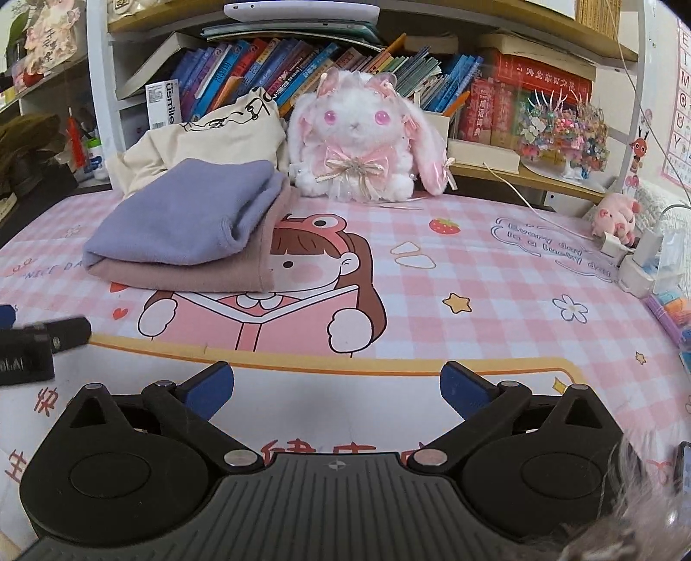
What's farther from the viewpoint: the spot at [236, 177] or the spot at [418, 79]?
A. the spot at [418, 79]
B. the spot at [236, 177]
Answer: A
What is the distance between the camera and the spot at [471, 34]?
A. 4 inches
B. 31 inches
C. 16 inches
D. 8 inches
Answer: C
Range to the spot at [193, 279]?
A. 23 inches
B. 7 inches
C. 15 inches
D. 10 inches
Answer: D
How far does the spot at [307, 430] lie from the point of view of this shot?
A. 2 inches
B. 4 inches
C. 12 inches
D. 7 inches
Answer: D
Checking: how far is the spot at [307, 430] from the spot at [418, 79]?
A. 20 inches
B. 36 inches
Answer: A
Depth to the spot at [281, 123], please.
A. 30 inches
B. 18 inches
Answer: B
how far is it the spot at [471, 34] to the spot at [193, 279]
A. 12 inches
B. 23 inches
C. 6 inches
Answer: B
